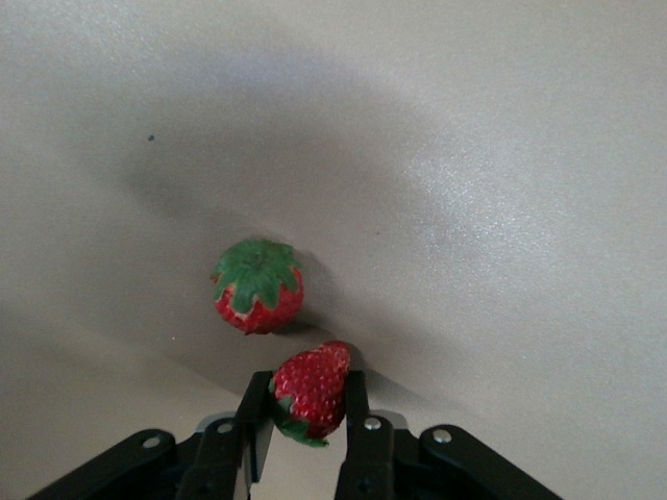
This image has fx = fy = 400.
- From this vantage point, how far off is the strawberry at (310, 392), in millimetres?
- Approximately 135 millimetres.
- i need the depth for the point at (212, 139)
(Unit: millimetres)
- Approximately 145 millimetres.
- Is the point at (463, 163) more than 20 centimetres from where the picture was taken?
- Nope.
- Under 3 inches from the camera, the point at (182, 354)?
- Nope.
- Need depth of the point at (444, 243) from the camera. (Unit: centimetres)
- The depth is 14.8 centimetres.
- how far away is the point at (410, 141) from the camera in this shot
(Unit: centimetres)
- Estimated at 14.2 centimetres.
